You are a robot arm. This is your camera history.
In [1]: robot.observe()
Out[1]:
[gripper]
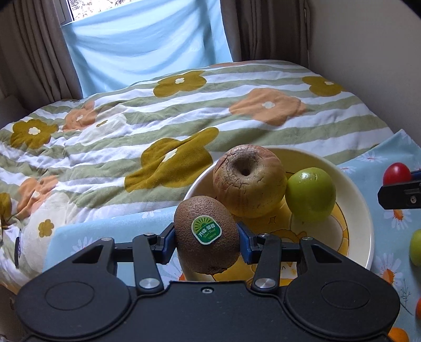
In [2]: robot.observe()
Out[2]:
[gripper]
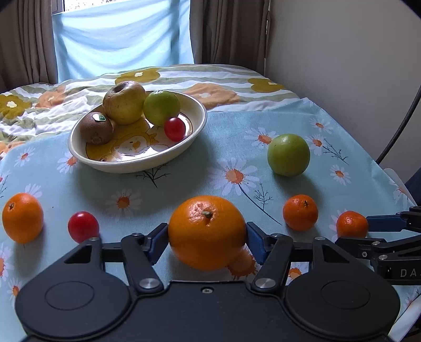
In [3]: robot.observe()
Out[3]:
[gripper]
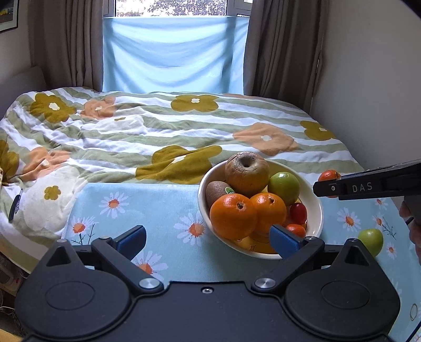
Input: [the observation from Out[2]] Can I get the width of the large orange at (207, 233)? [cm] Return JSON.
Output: {"value_cm": 5.3}
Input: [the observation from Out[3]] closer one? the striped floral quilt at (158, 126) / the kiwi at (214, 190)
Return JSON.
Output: {"value": "kiwi"}
